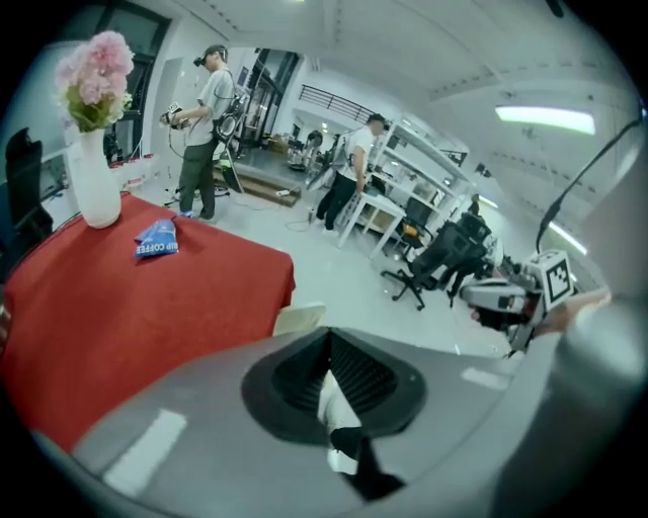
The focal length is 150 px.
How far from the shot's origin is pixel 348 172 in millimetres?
1645

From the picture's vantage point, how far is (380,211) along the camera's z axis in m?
2.633

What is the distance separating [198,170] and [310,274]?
1.372 meters

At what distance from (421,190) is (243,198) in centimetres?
316.3

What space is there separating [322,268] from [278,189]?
5.771 ft

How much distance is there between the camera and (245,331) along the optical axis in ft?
0.575

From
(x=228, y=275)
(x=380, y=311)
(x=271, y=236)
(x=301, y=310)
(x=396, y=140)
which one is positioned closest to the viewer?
(x=228, y=275)

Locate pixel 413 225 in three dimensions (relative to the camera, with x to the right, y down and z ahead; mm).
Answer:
(1413, -445, 2228)

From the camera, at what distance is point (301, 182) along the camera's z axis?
9.311 feet

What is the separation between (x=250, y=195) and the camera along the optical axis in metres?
2.199

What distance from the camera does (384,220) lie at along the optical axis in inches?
106.34

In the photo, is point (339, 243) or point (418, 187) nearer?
point (339, 243)

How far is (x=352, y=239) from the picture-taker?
236.1cm

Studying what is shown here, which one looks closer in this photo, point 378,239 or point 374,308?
point 374,308

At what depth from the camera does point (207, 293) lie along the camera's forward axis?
188mm

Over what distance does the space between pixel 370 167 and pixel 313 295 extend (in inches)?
74.83

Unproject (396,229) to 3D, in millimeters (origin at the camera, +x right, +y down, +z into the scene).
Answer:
(1150, -385, 2327)

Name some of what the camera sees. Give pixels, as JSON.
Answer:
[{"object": "blue packet", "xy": [155, 239]}, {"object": "red tablecloth", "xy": [122, 324]}]
